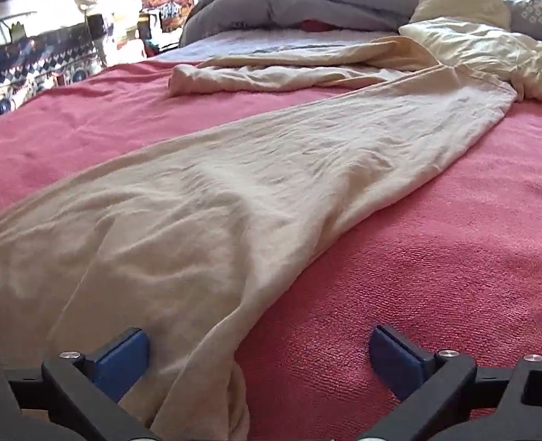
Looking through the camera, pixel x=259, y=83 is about 19in away.
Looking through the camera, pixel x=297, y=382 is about 6in away.
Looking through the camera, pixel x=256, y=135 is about 13in away.
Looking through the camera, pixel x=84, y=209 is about 9in away.
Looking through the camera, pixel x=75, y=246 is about 8in away.
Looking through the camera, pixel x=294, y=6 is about 42in away.
